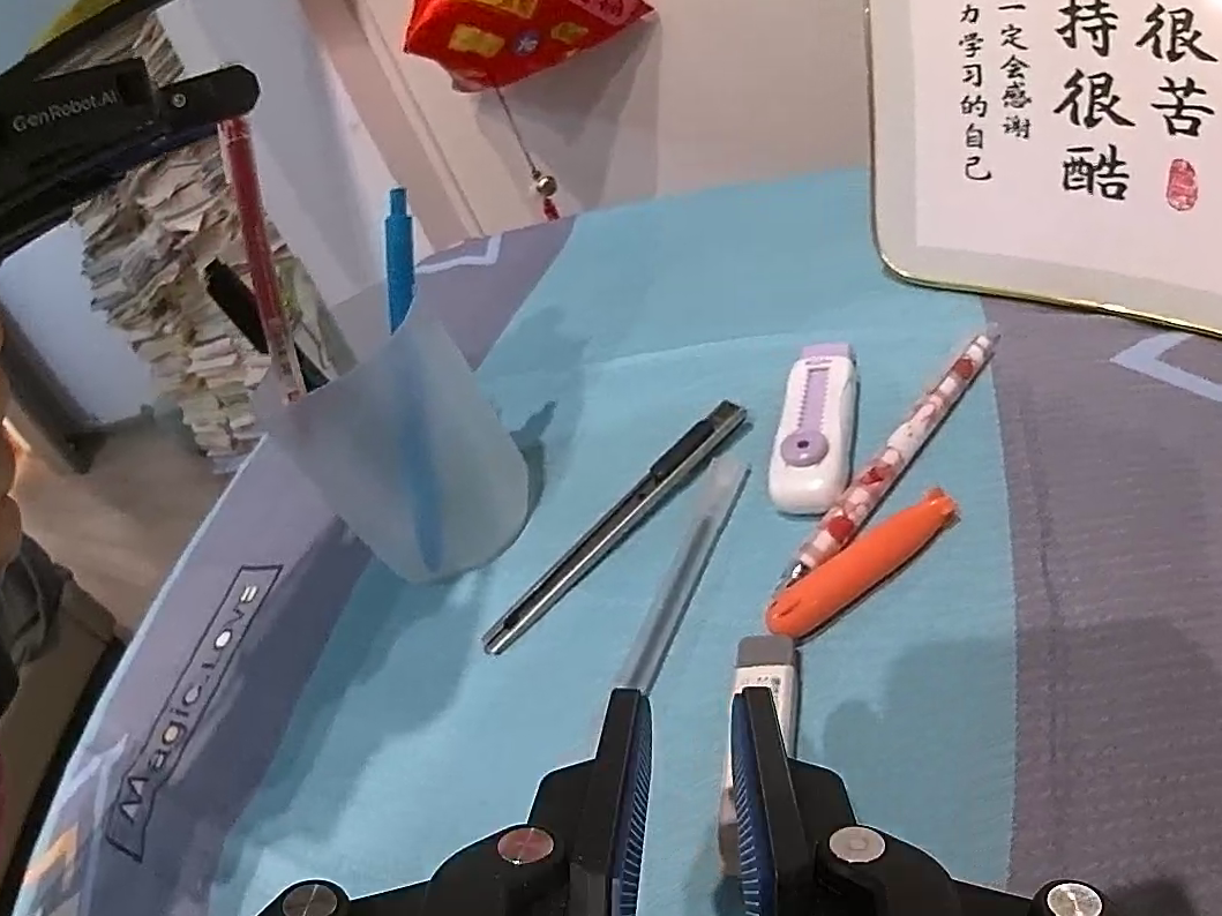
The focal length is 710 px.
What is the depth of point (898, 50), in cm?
24.7
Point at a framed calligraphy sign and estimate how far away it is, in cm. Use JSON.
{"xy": [1081, 49], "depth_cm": 20.1}
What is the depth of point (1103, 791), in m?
0.14
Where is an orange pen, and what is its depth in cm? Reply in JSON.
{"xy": [862, 562], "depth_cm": 19.9}
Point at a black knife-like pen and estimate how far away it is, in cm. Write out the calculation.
Pixel: (620, 527)
Endpoints: (484, 644), (741, 407)
Span in pixels = √((741 - 484)² + (644 - 407)²) = 350 px
True span ≈ 12.5 cm
Depth = focal length · true span / span in pixels = 710 · 12.5 / 350 = 25.4 cm
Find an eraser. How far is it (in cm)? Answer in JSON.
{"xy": [769, 666], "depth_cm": 18.7}
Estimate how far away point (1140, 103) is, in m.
0.20
